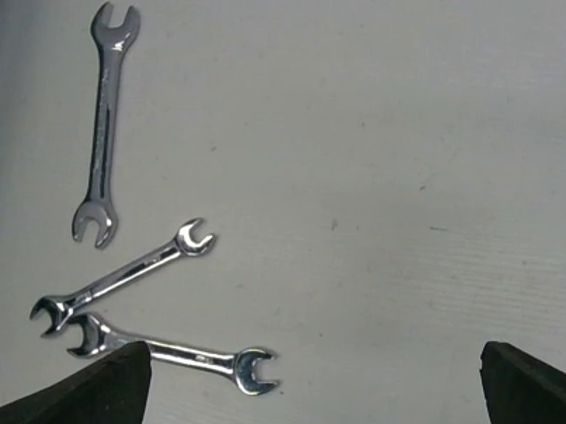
> If I pad the canvas so the silver open-end wrench near column 58, row 308 ends up centred, which side needs no padding, left or right?
Right.
> To approach the silver open-end wrench near column 58, row 308, should a gripper at the image's centre head right or left in the picture?
Left.
> Which side of the gripper, left or right, faces away from the larger wrench near column 103, row 339 in the camera image?
Right.
> If I flick the larger wrench near column 103, row 339 sideways toward whichever left-or-right border of the image is farthest, does it go left or right?
Right.
